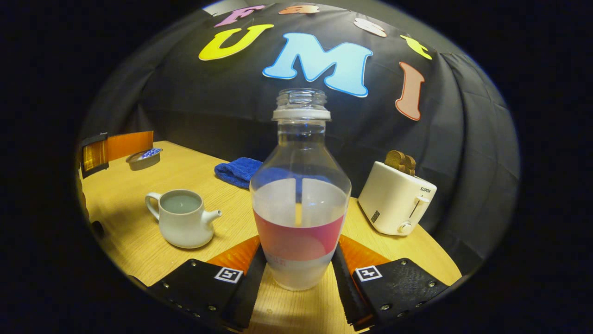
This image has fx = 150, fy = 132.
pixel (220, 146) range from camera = 457 millimeters
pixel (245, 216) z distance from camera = 234 millimeters
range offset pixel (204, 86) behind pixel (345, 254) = 288 millimeters
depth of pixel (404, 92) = 360 millimeters
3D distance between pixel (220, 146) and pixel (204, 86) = 294 millimeters
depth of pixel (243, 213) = 240 millimeters
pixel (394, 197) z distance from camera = 242 millimeters
